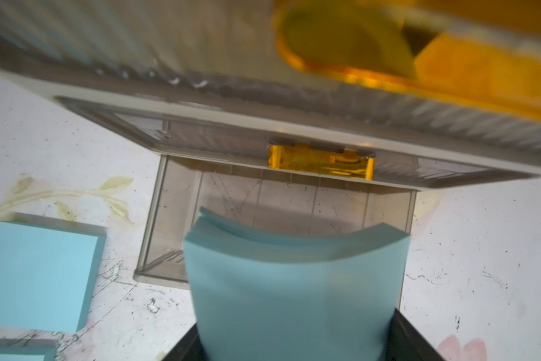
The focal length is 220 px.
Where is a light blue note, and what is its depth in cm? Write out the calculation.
Position in the image: (321, 343)
Edges: (193, 301), (391, 317)
Size in the image = sqrt((391 - 193)**2 + (317 - 301)**2) = 199 px
Actual size ~ 6.8 cm
Distance from the camera = focal length * actual size / size in the image = 220 * 6.8 / 199 = 7.5 cm
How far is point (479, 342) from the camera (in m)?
0.255
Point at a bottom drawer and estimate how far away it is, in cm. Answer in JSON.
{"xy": [288, 202], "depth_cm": 23.0}
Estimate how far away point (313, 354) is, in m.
0.071
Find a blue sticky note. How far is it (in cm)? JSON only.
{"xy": [42, 262], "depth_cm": 18.7}
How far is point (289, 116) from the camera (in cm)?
6.9
